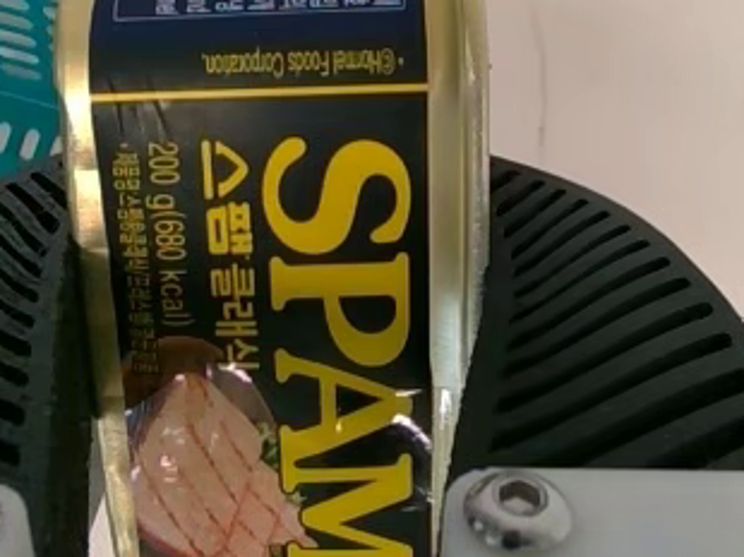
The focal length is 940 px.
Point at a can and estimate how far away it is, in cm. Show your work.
Location: (274, 111)
Opposite edges: (88, 303), (482, 265)
Size in pixels = sqrt((482 - 88)**2 + (303 - 265)**2) = 396 px
Actual size ~ 4.7 cm
Distance = focal length * actual size / size in pixels = 940 * 4.7 / 396 = 11.2 cm
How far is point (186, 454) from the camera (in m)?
0.115
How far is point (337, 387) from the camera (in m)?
0.113
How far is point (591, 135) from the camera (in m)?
0.398
